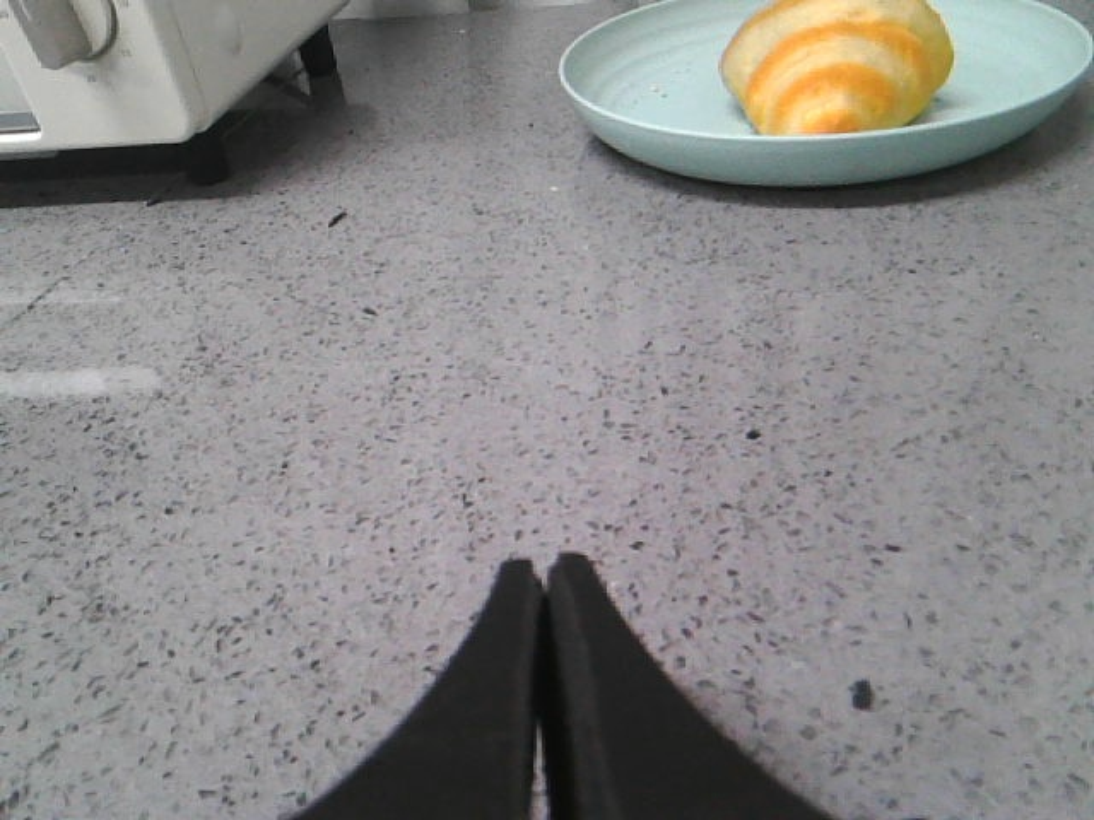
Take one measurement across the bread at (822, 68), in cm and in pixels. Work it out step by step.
Actual size ≈ 8.5 cm
Edge pixels: (720, 68), (951, 68)
Size in the image = 951 - 720 = 231 px
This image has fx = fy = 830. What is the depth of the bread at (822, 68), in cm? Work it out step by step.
Depth = focal length · actual size / size in the image = 830 · 8.5 / 231 = 30.5 cm
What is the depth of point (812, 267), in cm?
25.8
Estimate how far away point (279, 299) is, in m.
0.278
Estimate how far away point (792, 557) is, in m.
0.171
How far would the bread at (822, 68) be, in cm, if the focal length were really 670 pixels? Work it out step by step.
Depth = focal length · actual size / size in the image = 670 · 8.5 / 231 = 24.7 cm
